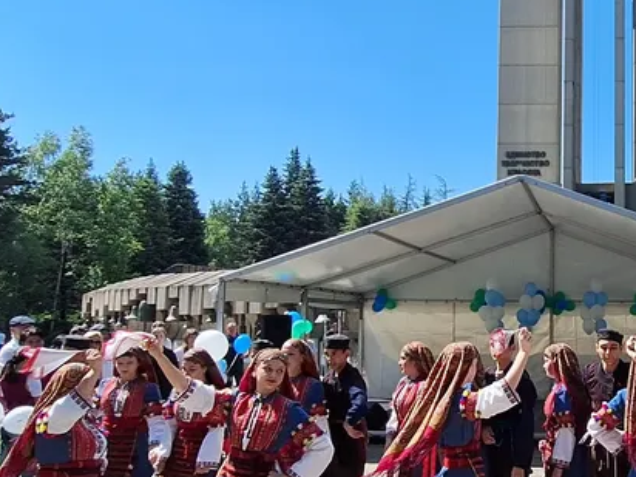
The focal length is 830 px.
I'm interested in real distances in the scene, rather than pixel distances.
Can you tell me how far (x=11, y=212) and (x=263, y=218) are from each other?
17733mm

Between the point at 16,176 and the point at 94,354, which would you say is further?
the point at 16,176

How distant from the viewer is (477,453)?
4374mm

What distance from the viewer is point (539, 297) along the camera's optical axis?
1208 cm

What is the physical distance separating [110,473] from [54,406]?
1907 millimetres

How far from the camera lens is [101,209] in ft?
147

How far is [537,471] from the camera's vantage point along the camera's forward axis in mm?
9904

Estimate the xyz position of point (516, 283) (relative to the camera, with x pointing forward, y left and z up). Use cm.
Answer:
(1248, -305, -69)

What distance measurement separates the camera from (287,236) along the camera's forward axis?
5182 centimetres

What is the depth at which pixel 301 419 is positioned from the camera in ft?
14.5

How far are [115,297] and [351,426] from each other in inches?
786

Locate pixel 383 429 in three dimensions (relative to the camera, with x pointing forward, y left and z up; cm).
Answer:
(752, -61, -175)

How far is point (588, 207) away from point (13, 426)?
6.43 meters

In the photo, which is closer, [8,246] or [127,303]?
[127,303]

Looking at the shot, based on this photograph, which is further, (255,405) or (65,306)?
(65,306)

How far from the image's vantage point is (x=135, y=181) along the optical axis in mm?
52597

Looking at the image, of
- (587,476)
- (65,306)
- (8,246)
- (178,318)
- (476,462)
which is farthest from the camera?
(65,306)

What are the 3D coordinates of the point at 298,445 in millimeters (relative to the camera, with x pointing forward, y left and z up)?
(4357, 91, -1082)

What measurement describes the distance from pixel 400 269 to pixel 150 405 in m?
6.60

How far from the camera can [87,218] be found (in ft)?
147

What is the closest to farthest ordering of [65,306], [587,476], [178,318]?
[587,476], [178,318], [65,306]

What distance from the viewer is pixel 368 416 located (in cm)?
645

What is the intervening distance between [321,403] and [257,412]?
1.31 metres
